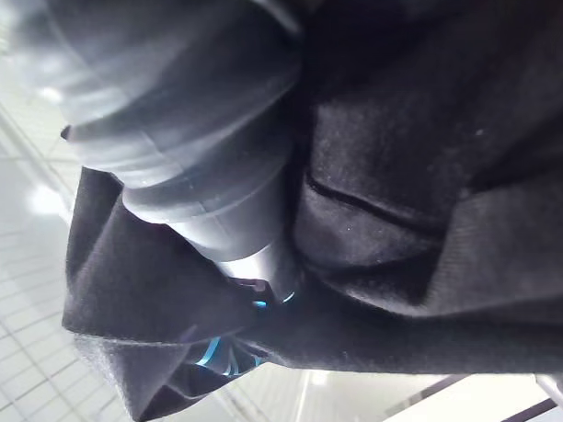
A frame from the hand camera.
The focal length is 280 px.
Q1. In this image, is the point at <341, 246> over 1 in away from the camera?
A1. yes

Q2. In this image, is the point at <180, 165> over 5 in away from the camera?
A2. no

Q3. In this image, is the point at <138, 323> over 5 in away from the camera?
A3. no

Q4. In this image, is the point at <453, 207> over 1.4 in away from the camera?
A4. yes

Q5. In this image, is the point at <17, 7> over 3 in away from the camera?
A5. no

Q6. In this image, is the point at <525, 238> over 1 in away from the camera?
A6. yes

